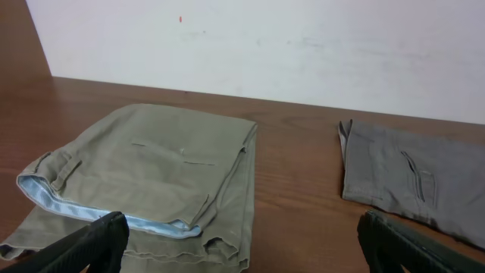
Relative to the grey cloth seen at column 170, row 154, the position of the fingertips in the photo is lower.
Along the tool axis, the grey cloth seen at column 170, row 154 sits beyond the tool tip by 231 mm.
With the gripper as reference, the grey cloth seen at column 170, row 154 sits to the left.
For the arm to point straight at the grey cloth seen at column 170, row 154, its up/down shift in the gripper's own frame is 103 mm down.
